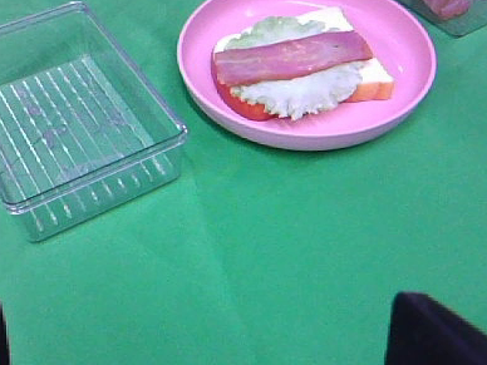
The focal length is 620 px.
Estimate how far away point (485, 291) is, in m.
0.398
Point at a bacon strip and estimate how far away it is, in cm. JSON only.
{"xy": [290, 59], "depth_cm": 50.3}
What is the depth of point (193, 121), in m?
0.505
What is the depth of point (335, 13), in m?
0.558
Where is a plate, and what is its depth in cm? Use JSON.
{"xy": [399, 40], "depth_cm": 53.8}
